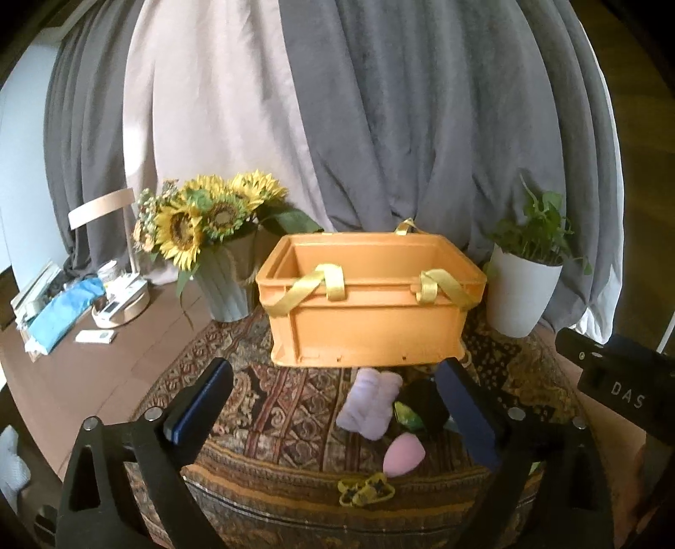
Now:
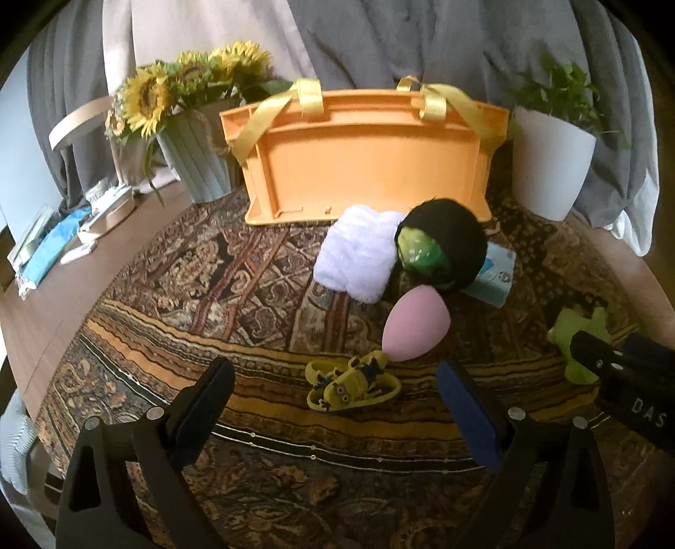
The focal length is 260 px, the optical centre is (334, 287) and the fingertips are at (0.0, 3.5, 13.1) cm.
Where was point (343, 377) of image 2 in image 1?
[363, 490]
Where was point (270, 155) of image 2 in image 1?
[296, 316]
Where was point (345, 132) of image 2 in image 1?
[359, 308]
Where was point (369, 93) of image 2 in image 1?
[380, 282]
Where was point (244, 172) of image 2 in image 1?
[271, 319]
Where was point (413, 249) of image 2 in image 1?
[403, 416]
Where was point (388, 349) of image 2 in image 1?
[386, 470]
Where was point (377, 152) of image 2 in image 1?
[382, 321]
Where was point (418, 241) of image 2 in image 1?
[407, 412]
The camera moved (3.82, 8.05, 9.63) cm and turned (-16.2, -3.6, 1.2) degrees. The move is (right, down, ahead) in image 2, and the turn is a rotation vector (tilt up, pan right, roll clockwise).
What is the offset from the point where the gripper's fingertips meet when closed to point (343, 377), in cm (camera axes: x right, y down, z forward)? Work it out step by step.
In image 1: (363, 490)
Lens distortion: too large to triangulate
Depth by eye ≈ 12.9 cm
Right of the camera ≈ 0.5 cm
Down from the camera ≈ 4.7 cm
Offset = (right, down, depth) - fingertips = (0.5, 4.7, 12.9) - (0.0, 3.5, 13.1) = (0.5, 1.2, -0.2) cm
If I closed now, would that point be between the fingertips? maybe
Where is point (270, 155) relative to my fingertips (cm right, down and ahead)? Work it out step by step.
In image 1: (296, 316)
Lens distortion: too large to triangulate
Depth by eye ≈ 23.4 cm
Right of the camera ≈ -6.6 cm
Down from the camera ≈ -13.5 cm
Offset = (right, down, depth) - fingertips = (-6.6, -13.5, 23.4) - (0.0, 3.5, 13.1) = (-6.6, -17.0, 10.3) cm
If I closed now, would that point be between the fingertips? no
